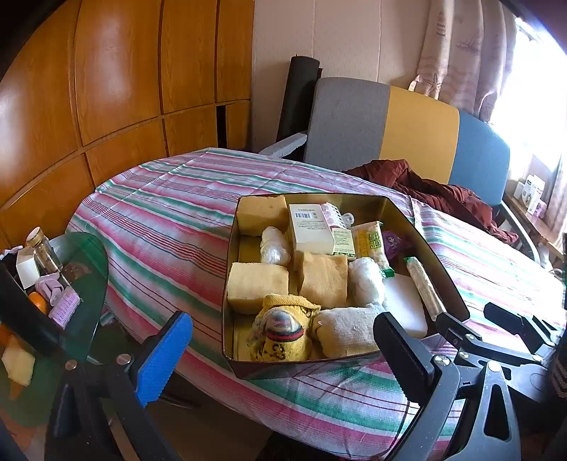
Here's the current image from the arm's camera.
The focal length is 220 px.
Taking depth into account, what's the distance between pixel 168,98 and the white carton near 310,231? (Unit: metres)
roughly 0.911 m

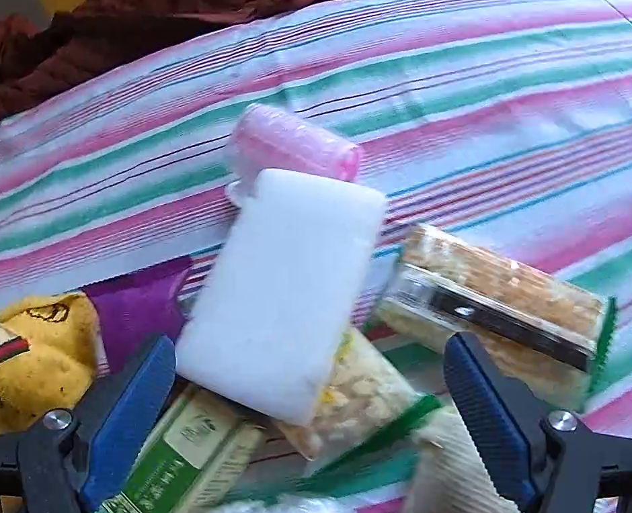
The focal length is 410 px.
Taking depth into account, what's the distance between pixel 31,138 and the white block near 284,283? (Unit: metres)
roughly 0.297 m

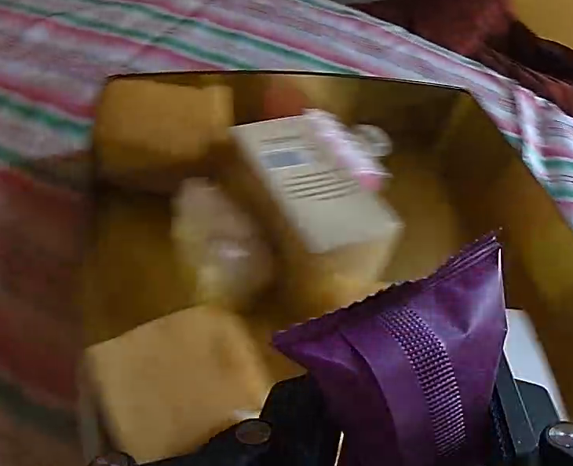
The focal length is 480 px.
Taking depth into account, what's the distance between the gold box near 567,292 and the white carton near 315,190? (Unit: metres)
roughly 0.176 m

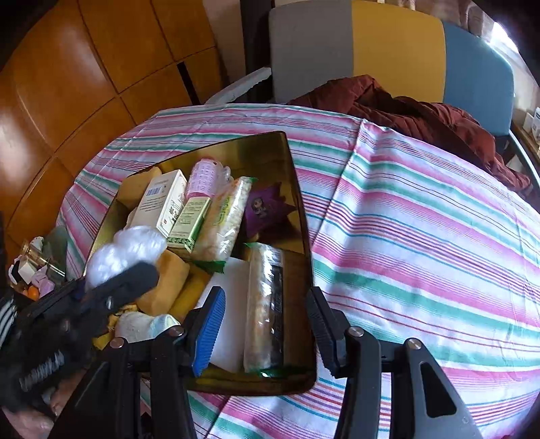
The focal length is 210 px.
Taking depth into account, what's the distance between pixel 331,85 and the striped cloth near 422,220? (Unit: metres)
roughly 0.419 m

